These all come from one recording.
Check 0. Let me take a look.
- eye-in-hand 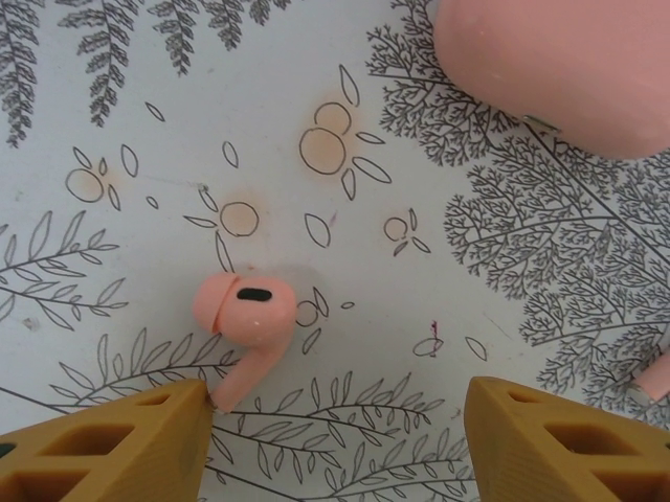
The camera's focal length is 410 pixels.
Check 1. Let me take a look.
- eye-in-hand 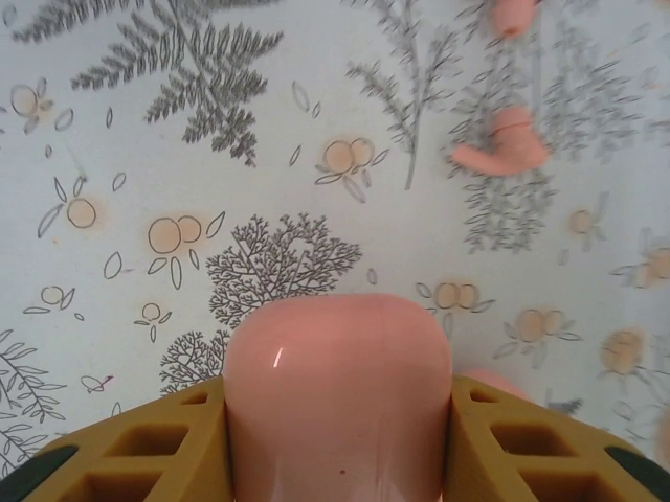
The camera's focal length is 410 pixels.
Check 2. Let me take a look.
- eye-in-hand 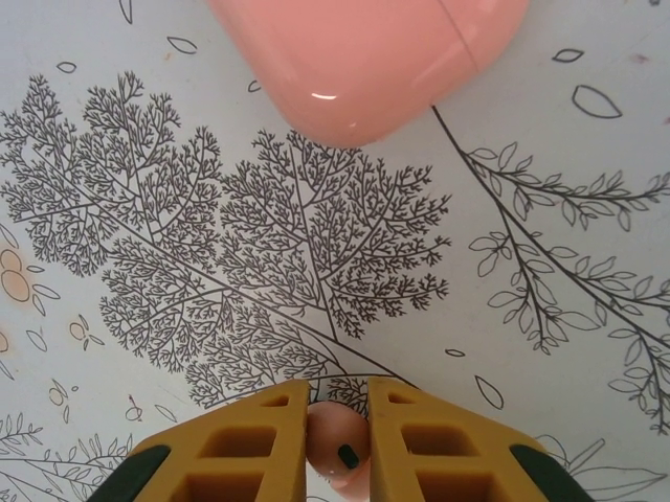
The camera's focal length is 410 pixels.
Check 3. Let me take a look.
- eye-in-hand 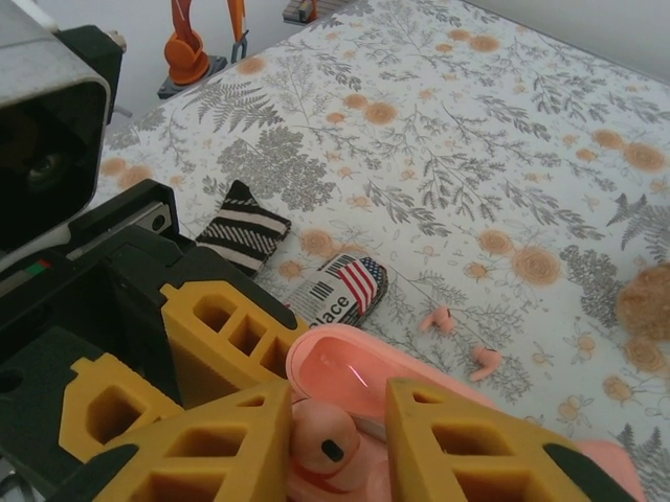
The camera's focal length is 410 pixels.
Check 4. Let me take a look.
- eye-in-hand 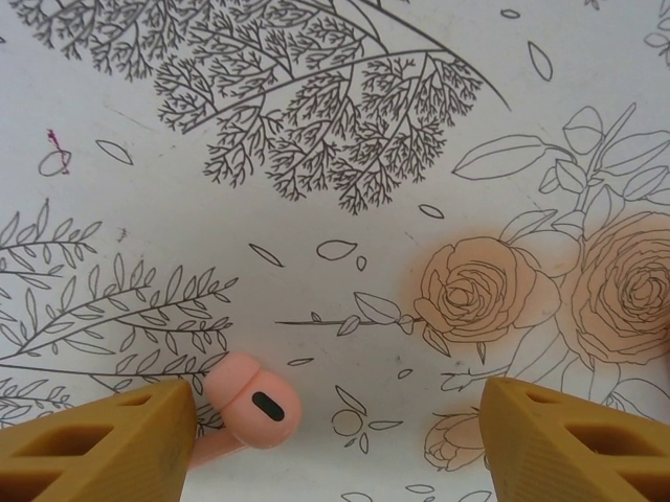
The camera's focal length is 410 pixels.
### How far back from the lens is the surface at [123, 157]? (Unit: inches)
Around 3.3 inches.

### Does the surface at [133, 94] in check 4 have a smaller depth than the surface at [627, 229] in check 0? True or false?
True.

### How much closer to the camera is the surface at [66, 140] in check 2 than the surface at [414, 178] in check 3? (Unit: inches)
13.7 inches.

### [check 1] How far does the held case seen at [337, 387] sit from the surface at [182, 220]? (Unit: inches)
Around 3.2 inches.

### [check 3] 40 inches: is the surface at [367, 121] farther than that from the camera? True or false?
False.

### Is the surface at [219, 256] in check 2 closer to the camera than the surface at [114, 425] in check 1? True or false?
False.

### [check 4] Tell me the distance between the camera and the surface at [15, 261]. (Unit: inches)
Around 3.4 inches.

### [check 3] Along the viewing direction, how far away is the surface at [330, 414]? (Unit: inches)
Around 3.7 inches.

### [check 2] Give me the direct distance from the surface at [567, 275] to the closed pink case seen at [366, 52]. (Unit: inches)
Around 2.2 inches.

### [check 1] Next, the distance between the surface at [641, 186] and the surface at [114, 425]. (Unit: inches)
Around 7.3 inches.

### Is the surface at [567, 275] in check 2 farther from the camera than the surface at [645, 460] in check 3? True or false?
False.

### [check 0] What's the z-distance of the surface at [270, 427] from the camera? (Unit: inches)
Around 3.8 inches.

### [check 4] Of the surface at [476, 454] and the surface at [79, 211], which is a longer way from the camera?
The surface at [476, 454].

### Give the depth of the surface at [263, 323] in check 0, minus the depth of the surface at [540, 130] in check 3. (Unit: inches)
-15.3 inches.

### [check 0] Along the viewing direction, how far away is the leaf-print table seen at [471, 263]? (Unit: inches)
Around 3.9 inches.

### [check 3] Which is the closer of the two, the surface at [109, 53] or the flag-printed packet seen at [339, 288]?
The surface at [109, 53].

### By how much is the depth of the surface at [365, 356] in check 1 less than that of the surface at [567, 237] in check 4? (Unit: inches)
0.8 inches.

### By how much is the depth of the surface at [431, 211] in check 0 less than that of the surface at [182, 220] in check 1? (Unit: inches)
1.2 inches.

